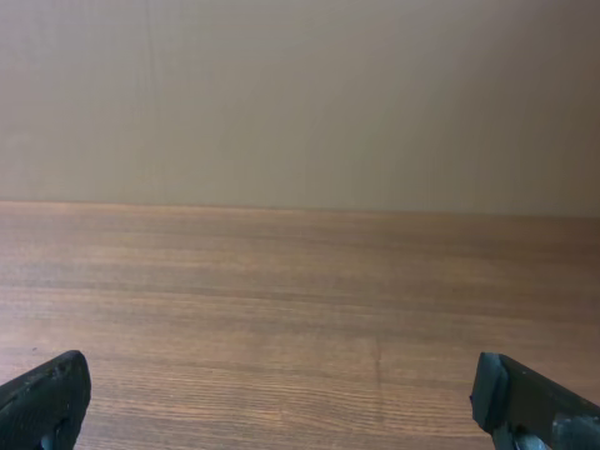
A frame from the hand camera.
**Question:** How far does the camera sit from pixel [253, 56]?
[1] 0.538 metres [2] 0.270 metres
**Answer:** 1

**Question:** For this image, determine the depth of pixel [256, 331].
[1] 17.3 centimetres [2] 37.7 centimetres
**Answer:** 2

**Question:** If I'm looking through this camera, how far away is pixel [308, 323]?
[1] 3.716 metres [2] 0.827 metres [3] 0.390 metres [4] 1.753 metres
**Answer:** 3

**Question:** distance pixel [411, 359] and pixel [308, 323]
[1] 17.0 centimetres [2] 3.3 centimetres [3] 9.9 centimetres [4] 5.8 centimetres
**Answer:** 3

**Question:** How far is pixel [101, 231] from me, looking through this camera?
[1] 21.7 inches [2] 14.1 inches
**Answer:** 1

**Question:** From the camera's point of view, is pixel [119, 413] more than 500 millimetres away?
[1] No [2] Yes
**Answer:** 1

